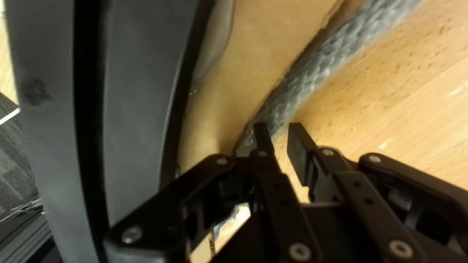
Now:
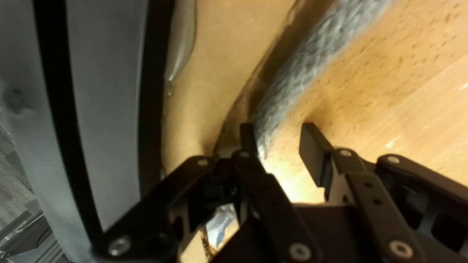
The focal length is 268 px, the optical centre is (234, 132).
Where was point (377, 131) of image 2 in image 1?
[373, 132]
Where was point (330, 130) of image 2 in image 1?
[329, 131]
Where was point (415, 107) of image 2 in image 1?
[408, 111]
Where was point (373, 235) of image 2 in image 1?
on the gripper
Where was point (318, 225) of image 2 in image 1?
on the gripper
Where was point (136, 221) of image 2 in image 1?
on the gripper
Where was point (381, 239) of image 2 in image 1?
on the gripper
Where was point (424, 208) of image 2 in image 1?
on the gripper
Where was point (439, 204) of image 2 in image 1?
on the gripper
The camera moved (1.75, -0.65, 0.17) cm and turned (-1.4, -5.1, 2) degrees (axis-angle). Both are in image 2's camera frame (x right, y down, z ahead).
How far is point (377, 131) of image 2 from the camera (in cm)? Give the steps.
Match in image 1: (373, 132)
Lens distortion: small
Without the rotation = (373, 132) rotated by (1.4, 5.1, -2) degrees = (405, 120)
Shift in x = 405 - 377 = 28 px
Pixels from centre = 405 - 234 = 171 px
Depth = (focal length * move right - pixels from centre * move ahead) / shift = (268 * 1.75 - 171 * 0.17) / 28 = (469 - 29.07) / 28 = 439.93 / 28 = 15.7 cm
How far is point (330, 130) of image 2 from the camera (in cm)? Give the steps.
Match in image 1: (329, 131)
Lens distortion: small
Without the rotation = (329, 131) rotated by (1.4, 5.1, -2) degrees = (357, 120)
Shift in x = 357 - 330 = 27 px
Pixels from centre = 357 - 234 = 123 px
Depth = (focal length * move right - pixels from centre * move ahead) / shift = (268 * 1.75 - 123 * 0.17) / 27 = (469 - 20.91) / 27 = 448.09 / 27 = 16.6 cm
